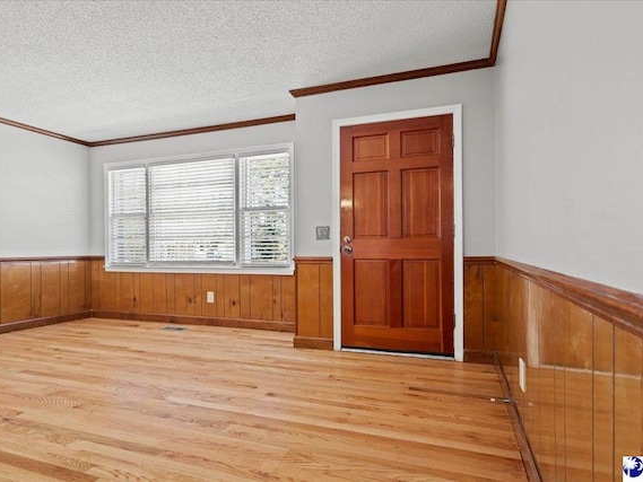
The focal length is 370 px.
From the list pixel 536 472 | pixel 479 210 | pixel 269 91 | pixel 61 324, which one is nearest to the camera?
pixel 536 472

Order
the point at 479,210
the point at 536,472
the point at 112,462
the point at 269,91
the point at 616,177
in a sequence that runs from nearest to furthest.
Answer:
the point at 616,177, the point at 536,472, the point at 112,462, the point at 479,210, the point at 269,91

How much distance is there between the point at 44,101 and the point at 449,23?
369cm

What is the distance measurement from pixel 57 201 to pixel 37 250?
629 mm

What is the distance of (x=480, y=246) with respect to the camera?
2830mm

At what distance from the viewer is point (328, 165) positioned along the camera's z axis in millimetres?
3244

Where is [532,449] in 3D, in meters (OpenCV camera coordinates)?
(0.79, 0.78, 1.37)

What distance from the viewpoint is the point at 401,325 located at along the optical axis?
9.86 ft

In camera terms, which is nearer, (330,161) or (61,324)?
(330,161)

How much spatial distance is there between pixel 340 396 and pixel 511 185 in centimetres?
154

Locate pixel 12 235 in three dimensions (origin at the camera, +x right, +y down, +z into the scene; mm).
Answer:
(-3433, -62, 4312)

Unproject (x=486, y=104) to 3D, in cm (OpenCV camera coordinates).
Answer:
(127, -105, 282)

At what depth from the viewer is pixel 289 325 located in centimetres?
406

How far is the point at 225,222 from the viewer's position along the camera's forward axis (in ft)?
14.3

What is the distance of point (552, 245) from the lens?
3.74ft

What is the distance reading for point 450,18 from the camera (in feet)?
7.59

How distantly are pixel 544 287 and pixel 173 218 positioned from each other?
14.1 feet

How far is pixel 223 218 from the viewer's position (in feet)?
14.3

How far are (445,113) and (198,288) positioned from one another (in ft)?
10.8

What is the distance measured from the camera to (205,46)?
267cm

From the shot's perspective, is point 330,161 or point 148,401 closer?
point 148,401

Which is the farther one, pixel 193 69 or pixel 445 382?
pixel 193 69

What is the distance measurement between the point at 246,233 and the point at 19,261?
2.57 m
